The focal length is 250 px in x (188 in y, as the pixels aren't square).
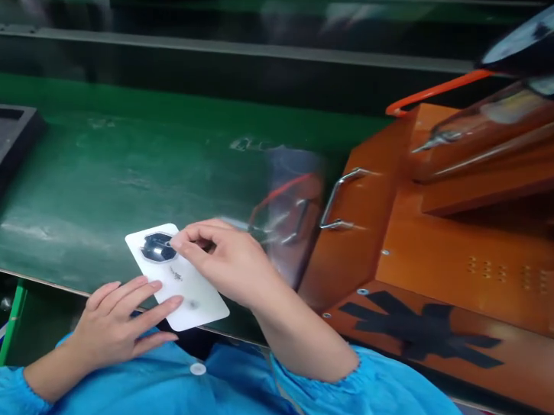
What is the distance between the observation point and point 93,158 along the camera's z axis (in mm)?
329

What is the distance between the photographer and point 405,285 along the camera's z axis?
29.1 cm

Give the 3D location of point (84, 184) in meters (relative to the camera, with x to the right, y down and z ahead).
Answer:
(-0.252, -0.054, 0.298)

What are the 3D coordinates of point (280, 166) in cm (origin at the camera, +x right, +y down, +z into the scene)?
(0.5, -8.4, 46.1)

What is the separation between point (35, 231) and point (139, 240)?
14.9cm

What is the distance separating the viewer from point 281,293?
0.796 ft

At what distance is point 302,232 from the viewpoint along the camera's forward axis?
0.435 m

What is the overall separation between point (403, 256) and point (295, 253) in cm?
13.4

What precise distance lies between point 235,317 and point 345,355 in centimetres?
10.6

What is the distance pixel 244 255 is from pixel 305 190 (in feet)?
1.009

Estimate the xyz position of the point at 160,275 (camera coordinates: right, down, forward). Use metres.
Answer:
(-0.122, 0.113, 0.288)

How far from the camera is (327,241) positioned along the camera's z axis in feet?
1.223

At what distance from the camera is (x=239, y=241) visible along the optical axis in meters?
0.256

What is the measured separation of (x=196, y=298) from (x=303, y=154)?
346 mm

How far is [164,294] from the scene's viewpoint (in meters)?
0.279

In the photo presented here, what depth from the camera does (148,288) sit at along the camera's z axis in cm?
26.1

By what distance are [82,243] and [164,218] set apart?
0.408 ft

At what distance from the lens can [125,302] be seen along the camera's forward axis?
0.779ft
